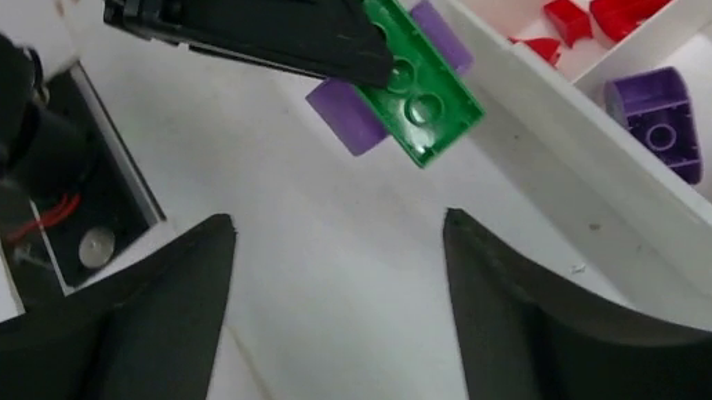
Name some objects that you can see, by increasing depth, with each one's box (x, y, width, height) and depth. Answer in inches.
purple toy brick: [604, 68, 98, 117]; 10.3 in
red toy brick: [509, 37, 53, 29]; 13.2 in

